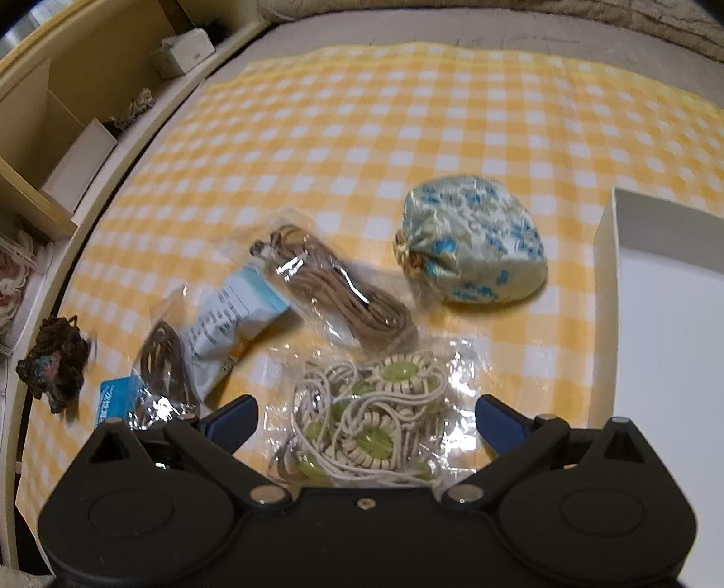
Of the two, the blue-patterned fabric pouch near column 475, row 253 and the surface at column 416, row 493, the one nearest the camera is the surface at column 416, row 493.
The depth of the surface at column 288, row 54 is 0.44 m.
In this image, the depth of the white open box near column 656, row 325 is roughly 0.15 m.
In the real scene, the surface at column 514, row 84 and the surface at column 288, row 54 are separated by 0.39 m, point to point.
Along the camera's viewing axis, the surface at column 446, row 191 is 0.19 m out.
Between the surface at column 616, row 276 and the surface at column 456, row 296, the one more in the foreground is the surface at column 616, row 276.
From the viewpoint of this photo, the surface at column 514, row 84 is 0.28 m away.
